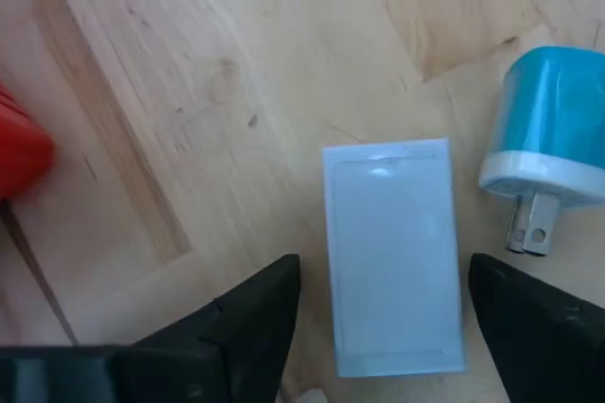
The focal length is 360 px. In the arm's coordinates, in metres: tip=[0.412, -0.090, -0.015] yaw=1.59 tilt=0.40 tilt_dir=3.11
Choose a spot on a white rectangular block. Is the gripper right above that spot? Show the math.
White rectangular block: pixel (392, 252)
Going straight down, the gripper lands at: (387, 268)
Gap right in the image ≈ 0.000 m
Gap up in the image ≈ 0.006 m
Image right, in the arm's axes = (cos(yaw), sin(yaw)) = (cos(1.59), sin(1.59)) = (-0.019, 1.000)
Image up, in the arm's axes = (-sin(yaw), cos(yaw)) = (-1.000, -0.019)
Move = gap right × image right + gap up × image up = 0.000 × (-0.019, 1.000) + 0.006 × (-1.000, -0.019) = (-0.006, 0.000) m
New position = tip + move = (0.412, -0.090) + (-0.006, 0.000) = (0.406, -0.090) m
Distance to move = √((-0.006)² + 0.000²) = 0.006 m
Lined up (within 0.02 m)? 0.006 < 0.02, so yes
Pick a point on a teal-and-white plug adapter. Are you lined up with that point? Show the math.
Teal-and-white plug adapter: pixel (558, 118)
Going straight down, the gripper lands at: (387, 268)
Gap right in the image ≈ 0.037 m
Gap up in the image ≈ 0.037 m
Image right, in the arm's axes = (cos(yaw), sin(yaw)) = (cos(1.59), sin(1.59)) = (-0.019, 1.000)
Image up, in the arm's axes = (-sin(yaw), cos(yaw)) = (-1.000, -0.019)
Move = gap right × image right + gap up × image up = 0.037 × (-0.019, 1.000) + 0.037 × (-1.000, -0.019) = (-0.038, 0.036) m
New position = tip + move = (0.412, -0.090) + (-0.038, 0.036) = (0.374, -0.054) m
Distance to move = √((-0.038)² + 0.036²) = 0.052 m
Lined up (within 0.02 m)? 0.052 ≥ 0.02, so no
